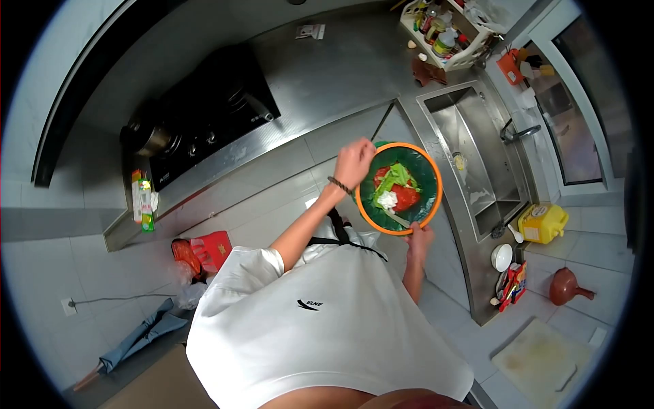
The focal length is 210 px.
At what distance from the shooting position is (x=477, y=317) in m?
0.67

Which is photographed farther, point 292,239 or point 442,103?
point 442,103

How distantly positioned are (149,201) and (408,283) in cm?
109.0

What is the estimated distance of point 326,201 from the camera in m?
0.45

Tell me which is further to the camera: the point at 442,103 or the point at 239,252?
the point at 442,103

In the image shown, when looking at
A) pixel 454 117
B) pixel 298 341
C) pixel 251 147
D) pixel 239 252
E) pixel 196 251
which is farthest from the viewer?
pixel 196 251

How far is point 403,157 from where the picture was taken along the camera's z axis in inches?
21.17

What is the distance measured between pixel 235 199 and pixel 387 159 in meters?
1.14

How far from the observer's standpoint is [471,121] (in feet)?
2.76

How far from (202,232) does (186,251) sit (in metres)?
0.29

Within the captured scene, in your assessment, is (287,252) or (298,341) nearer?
(298,341)

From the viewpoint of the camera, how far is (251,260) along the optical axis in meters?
0.37

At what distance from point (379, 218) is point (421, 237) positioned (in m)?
0.13

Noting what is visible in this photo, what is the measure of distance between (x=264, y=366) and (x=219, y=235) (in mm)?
1443

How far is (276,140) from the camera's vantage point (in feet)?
2.51

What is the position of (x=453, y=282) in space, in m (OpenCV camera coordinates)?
(0.706, 0.432, 0.886)

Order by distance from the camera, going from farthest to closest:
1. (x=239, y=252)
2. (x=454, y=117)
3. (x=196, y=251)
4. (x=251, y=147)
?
(x=196, y=251)
(x=454, y=117)
(x=251, y=147)
(x=239, y=252)

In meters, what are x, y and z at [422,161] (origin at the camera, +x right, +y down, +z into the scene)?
(0.279, -0.105, 0.515)

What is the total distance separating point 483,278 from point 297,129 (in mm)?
1027

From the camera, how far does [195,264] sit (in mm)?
1293

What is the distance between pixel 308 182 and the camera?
1544 millimetres

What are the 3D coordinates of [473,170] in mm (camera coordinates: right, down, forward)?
(818, -160, 888)

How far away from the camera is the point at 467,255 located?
73.6 centimetres
